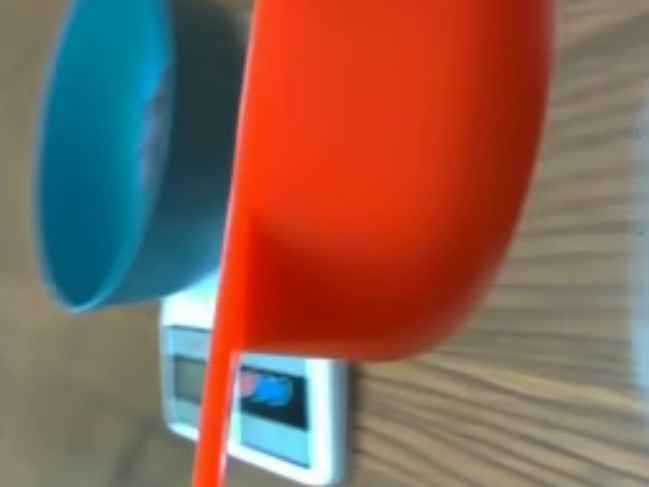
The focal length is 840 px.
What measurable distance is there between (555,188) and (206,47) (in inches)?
5.59

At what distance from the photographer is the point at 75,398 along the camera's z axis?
0.64 m

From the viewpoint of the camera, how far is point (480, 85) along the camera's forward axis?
3.85 inches

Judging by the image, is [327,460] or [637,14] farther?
[327,460]

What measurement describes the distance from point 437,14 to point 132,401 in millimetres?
496

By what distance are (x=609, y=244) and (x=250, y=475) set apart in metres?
0.23

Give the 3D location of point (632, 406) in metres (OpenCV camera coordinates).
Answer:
(0.091, 0.049, 0.262)

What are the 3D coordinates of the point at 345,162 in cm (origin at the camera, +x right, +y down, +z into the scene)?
(0.2, -0.9, 9.4)

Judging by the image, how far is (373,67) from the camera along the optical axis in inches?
3.75

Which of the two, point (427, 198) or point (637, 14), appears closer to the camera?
point (427, 198)

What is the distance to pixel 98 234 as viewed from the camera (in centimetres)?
43.5

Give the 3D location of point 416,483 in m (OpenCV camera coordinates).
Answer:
(0.035, 0.093, 0.330)

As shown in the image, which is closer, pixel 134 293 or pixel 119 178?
pixel 134 293

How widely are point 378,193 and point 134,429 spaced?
1.594 feet

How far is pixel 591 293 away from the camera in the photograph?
278 mm

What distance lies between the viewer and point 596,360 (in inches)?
10.79

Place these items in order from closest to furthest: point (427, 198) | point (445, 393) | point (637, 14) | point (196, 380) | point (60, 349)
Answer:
point (427, 198), point (637, 14), point (445, 393), point (196, 380), point (60, 349)

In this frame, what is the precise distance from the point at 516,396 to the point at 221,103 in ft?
0.51

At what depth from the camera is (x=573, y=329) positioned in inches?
11.08

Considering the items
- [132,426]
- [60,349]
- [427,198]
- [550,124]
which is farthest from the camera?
[60,349]

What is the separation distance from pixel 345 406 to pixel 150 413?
8.36 inches

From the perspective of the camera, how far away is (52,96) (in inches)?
17.20

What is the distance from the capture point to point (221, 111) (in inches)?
13.00
